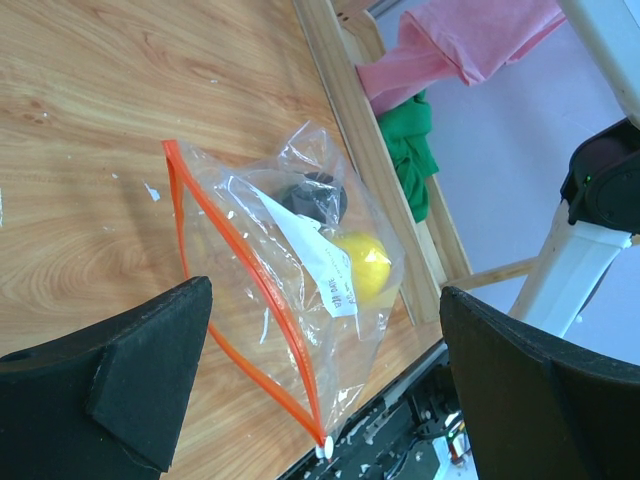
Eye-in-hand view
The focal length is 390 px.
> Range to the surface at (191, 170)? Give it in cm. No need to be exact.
22 centimeters.
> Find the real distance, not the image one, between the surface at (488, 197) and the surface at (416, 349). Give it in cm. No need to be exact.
40 centimeters.
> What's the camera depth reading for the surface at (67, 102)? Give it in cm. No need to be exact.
25 centimeters.
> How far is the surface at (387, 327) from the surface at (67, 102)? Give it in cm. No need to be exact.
41 centimeters.
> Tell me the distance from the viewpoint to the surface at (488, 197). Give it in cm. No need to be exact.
80 centimeters.
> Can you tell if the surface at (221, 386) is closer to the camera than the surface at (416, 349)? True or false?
True.
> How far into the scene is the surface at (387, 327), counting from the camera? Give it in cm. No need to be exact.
51 centimeters.
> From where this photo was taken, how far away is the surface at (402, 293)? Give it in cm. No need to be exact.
57 centimeters.
